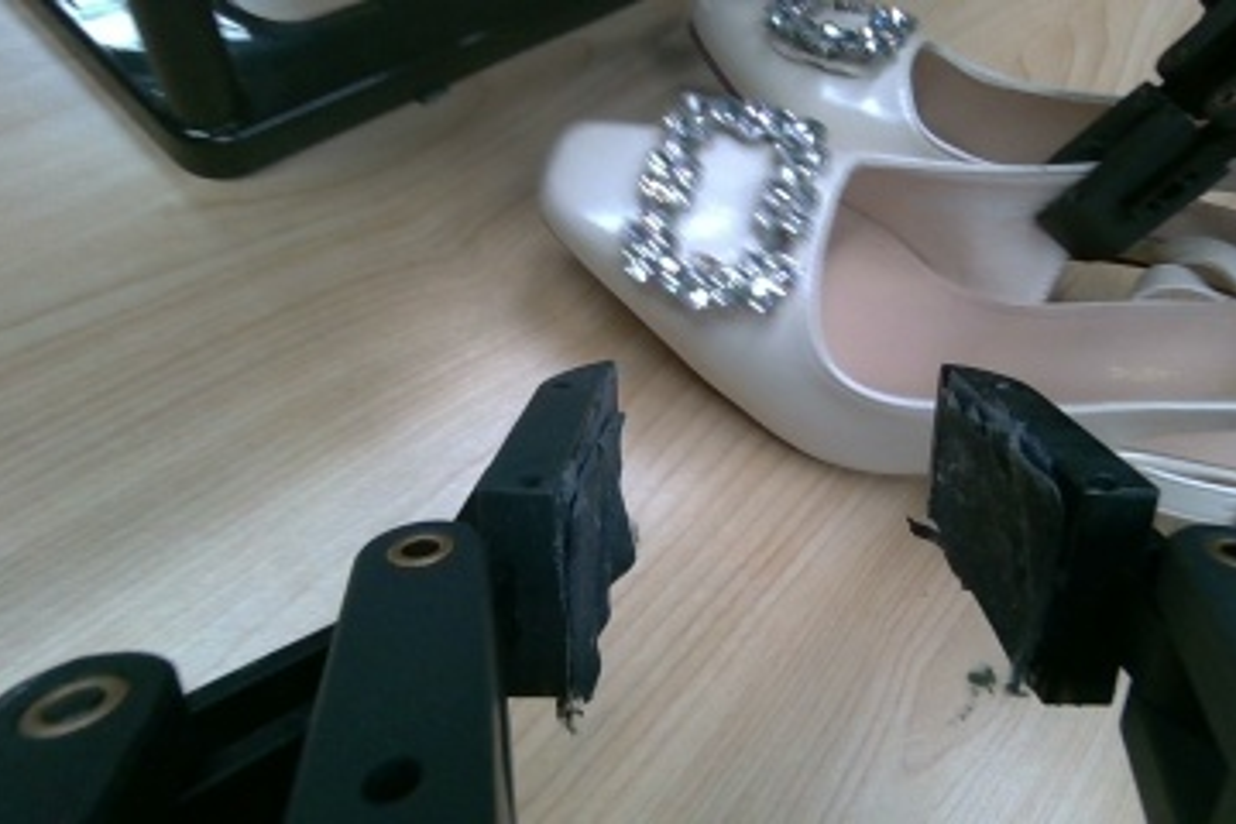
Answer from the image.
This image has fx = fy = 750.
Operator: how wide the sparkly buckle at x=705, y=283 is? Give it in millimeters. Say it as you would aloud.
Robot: forty-three millimetres
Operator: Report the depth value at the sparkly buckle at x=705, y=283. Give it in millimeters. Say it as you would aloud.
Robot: one hundred eighty-one millimetres
